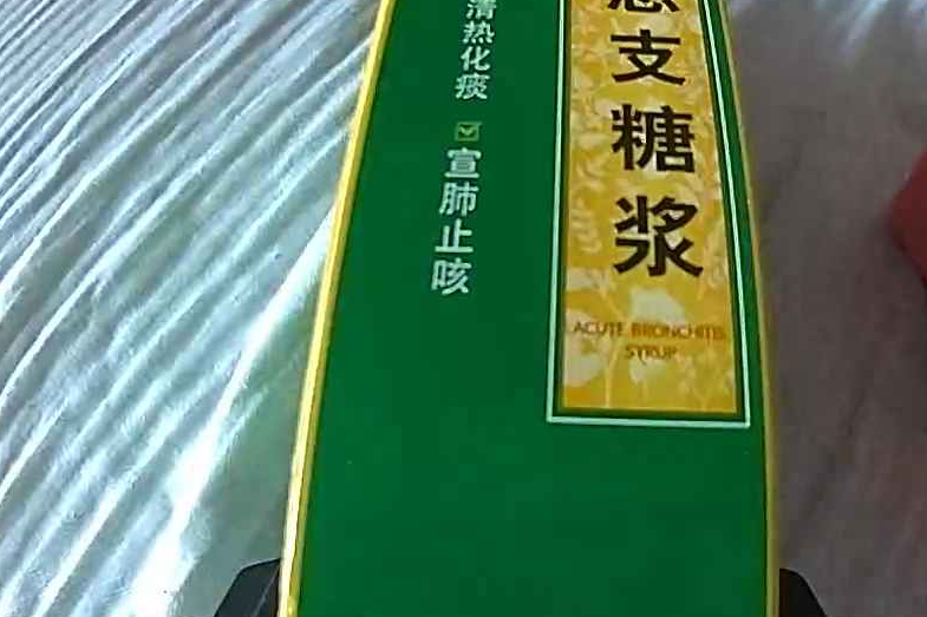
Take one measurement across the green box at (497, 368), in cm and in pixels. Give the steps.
Physical size: about 5.0 cm
Opposite edges: (311, 360), (763, 381)
Size in the image = sqrt((763 - 311)^2 + (381 - 360)^2) = 452 px
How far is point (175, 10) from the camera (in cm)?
19.0
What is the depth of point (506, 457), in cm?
7.4
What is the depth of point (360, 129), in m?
0.091
